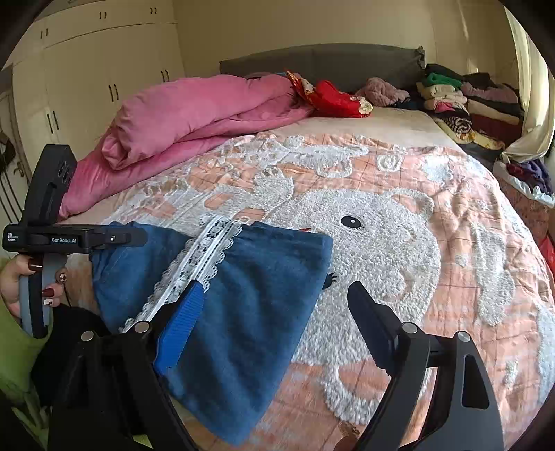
The range from the camera to the pink duvet at (194, 115) is 0.55 metres.
The range from the camera to the pants at (250, 295) is 0.20 metres.
The range from the camera to the red garment at (333, 97) is 0.89 metres.
The range from the camera to the surface at (161, 296) is 0.21 metres.
The range from the camera to the surface at (137, 174) is 0.59 metres.
The range from the camera to the surface at (141, 68) is 1.60 metres.
